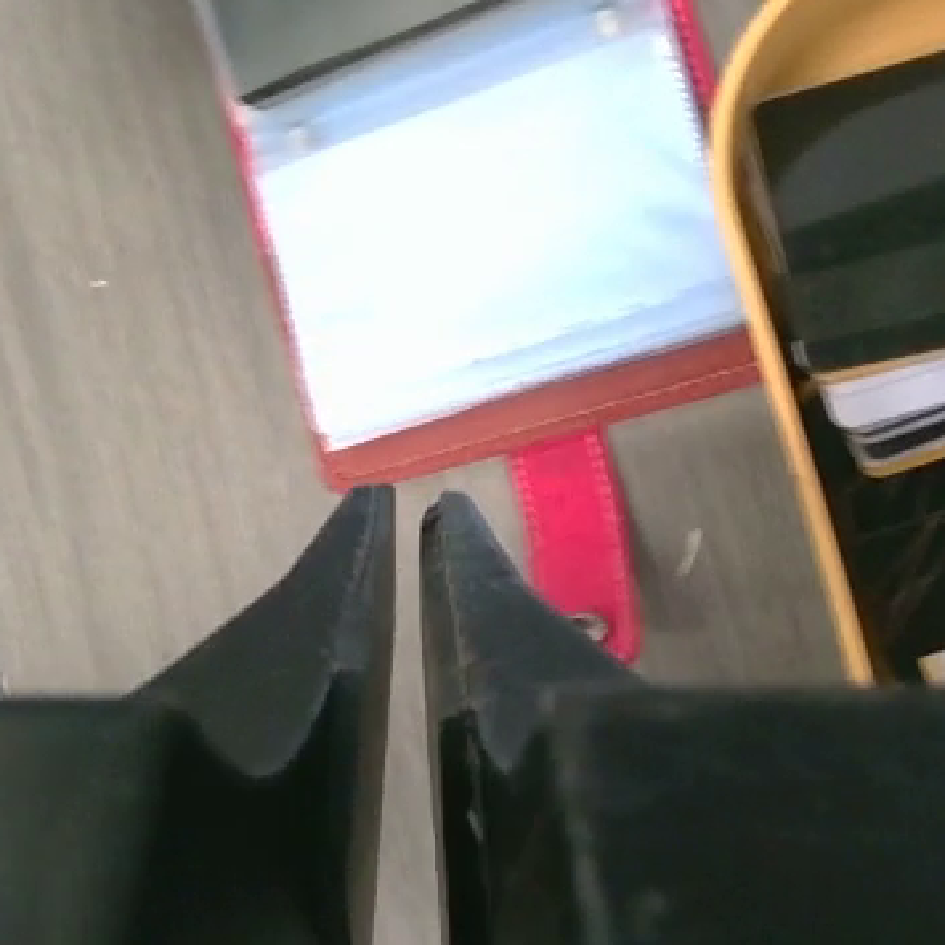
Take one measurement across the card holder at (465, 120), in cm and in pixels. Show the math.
Actual size ≈ 10.1 cm
Edges: (237, 147), (692, 18)
Size in the image = √((692 - 237)² + (147 - 18)²) = 473 px
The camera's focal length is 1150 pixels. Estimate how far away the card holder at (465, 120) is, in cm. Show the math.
Distance = focal length × actual size / size in the image = 1150 × 10.1 / 473 = 24.6 cm
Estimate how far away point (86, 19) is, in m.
0.28
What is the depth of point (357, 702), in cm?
8.4
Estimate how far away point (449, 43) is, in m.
0.24
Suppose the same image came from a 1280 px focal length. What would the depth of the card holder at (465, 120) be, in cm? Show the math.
Distance = focal length × actual size / size in the image = 1280 × 10.1 / 473 = 27.3 cm
